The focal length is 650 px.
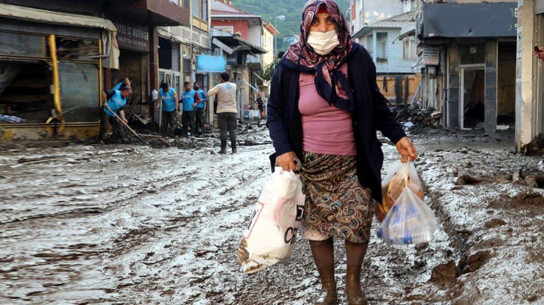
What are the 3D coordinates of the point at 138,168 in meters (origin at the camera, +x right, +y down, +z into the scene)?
(-2.35, 0.28, 11.36)

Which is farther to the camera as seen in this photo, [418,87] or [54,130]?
[418,87]

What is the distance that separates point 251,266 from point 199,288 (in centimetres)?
74

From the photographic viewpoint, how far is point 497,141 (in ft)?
58.4

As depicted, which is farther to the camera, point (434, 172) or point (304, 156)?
point (434, 172)

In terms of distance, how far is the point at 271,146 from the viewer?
57.1 ft

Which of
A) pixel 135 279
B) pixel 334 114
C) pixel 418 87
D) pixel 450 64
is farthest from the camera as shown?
pixel 418 87

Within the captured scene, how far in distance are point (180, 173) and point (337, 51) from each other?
716 cm

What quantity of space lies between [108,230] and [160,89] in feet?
52.9

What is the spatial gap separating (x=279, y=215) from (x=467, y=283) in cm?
121

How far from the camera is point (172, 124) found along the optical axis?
20.2 metres

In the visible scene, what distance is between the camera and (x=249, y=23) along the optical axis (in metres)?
52.9

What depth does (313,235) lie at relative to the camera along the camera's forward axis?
4.01 metres

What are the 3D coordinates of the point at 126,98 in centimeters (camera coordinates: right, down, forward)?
(-455, -169, 2025)

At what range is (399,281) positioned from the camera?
4453 mm

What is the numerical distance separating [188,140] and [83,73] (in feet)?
12.8

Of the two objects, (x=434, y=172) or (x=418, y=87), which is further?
(x=418, y=87)

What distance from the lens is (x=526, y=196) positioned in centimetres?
590

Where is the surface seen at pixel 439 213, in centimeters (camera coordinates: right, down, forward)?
(163, 60, 630)

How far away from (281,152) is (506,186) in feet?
11.7

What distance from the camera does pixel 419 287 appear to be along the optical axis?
425cm

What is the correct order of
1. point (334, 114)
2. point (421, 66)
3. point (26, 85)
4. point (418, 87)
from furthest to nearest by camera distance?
point (418, 87), point (421, 66), point (26, 85), point (334, 114)

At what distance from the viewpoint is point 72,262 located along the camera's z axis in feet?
16.0
